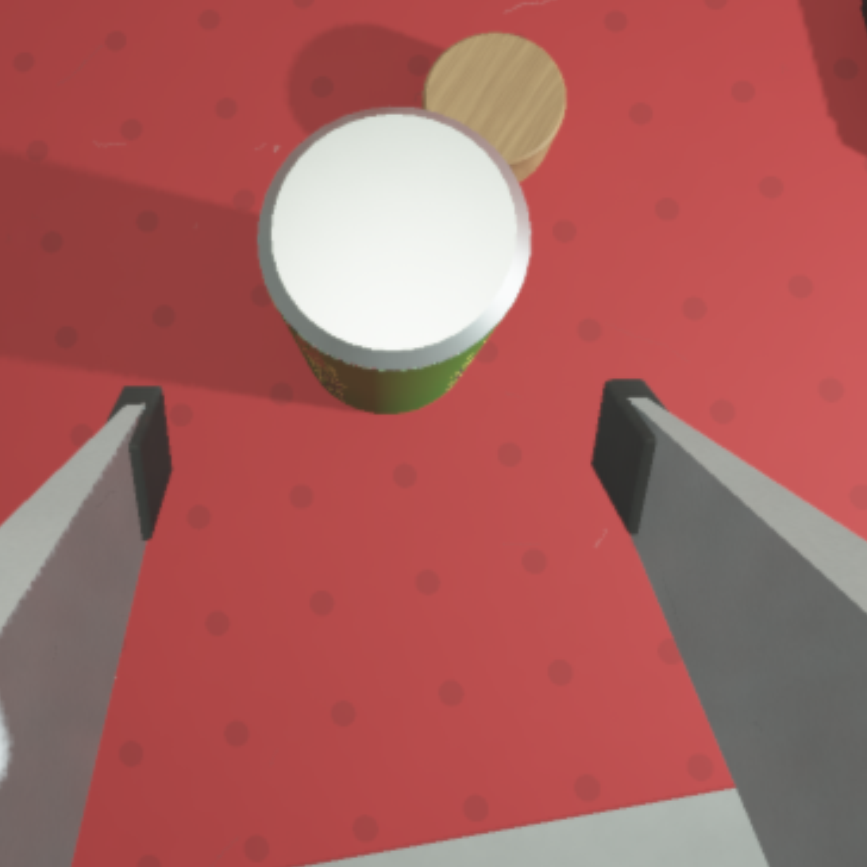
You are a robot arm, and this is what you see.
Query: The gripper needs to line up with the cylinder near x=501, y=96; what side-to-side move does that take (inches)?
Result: Right 2.1 inches.
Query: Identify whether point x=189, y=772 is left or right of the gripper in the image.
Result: Left.
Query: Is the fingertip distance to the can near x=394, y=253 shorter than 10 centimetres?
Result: Yes.
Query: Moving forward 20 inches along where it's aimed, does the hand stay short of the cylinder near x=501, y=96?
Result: No.
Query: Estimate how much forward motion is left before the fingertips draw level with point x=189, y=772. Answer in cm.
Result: 6.7 centimetres.
